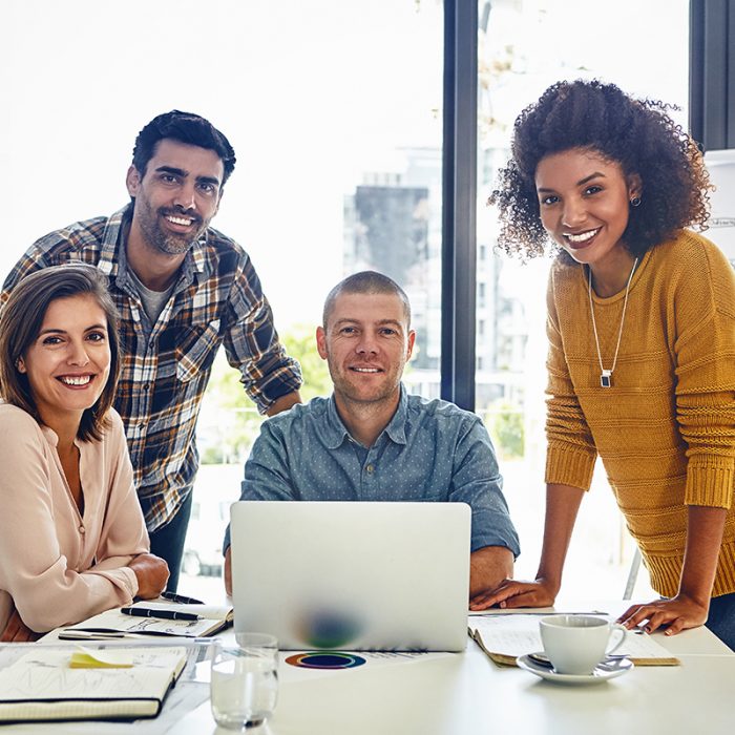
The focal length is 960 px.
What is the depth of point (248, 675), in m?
1.04
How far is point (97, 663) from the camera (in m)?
1.18
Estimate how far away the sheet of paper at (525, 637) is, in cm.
138.9
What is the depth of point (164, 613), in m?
1.51
